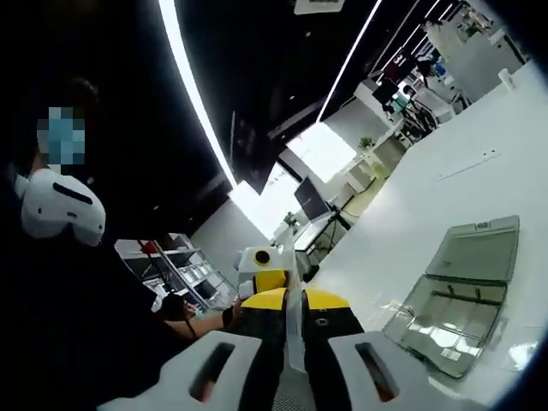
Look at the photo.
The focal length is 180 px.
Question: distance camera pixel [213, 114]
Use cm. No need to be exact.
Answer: It's about 254cm away.

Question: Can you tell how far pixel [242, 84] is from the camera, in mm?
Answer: Roughly 2423mm from the viewpoint.

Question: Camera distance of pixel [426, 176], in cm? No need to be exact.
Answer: Somewhere near 54cm.

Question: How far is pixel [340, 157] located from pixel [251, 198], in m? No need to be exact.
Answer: Around 2.95m, point to point.

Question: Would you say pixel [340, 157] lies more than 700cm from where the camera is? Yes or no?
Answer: no

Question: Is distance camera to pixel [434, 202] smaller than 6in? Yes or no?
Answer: no

